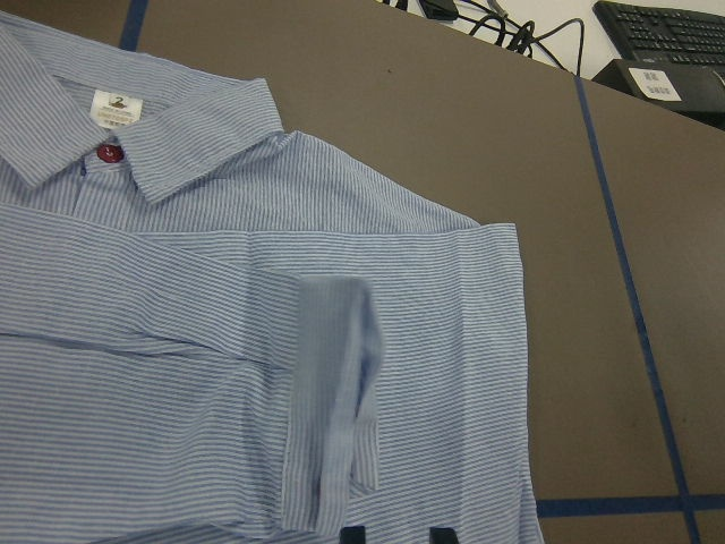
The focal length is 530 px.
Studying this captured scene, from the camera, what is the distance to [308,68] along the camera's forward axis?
388 mm

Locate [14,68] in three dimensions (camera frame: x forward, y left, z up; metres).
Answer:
(0.283, 0.189, 0.112)

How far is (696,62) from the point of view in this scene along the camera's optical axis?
885 millimetres

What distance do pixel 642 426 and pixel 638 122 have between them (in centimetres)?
34.1

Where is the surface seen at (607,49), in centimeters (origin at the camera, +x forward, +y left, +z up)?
(83.1, -38.7, 35.7)

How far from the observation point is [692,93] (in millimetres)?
739

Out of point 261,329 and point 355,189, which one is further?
point 355,189

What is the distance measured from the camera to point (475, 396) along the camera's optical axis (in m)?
0.325

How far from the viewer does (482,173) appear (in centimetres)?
42.1

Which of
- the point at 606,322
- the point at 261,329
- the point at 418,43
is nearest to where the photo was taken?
the point at 261,329

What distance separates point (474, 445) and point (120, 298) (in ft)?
0.691

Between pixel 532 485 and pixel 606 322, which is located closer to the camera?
pixel 532 485

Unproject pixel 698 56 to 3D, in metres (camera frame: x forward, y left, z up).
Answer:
(0.900, -0.576, 0.376)

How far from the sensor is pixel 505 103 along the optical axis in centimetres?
47.4

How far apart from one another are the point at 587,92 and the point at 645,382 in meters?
0.306

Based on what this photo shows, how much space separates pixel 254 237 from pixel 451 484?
178mm

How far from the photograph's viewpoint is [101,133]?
0.292 m

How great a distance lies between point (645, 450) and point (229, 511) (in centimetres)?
29.1

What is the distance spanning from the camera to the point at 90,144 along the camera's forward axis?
286 mm

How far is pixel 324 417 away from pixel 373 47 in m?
0.302

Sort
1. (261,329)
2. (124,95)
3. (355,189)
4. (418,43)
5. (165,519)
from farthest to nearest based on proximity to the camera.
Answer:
(418,43)
(355,189)
(124,95)
(261,329)
(165,519)

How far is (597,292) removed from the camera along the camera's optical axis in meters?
0.420

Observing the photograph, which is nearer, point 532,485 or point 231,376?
point 231,376
